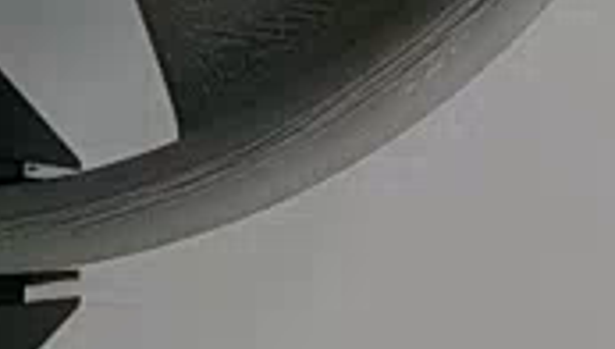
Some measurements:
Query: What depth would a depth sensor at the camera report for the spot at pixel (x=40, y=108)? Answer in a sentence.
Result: It's roughly 26.6 cm from the lens.
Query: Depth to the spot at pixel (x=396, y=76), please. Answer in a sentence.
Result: Its depth is about 11.1 cm.
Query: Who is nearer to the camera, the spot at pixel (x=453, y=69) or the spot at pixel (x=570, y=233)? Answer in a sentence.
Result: The spot at pixel (x=453, y=69) is closer.
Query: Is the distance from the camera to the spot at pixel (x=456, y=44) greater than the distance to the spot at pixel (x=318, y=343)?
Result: No
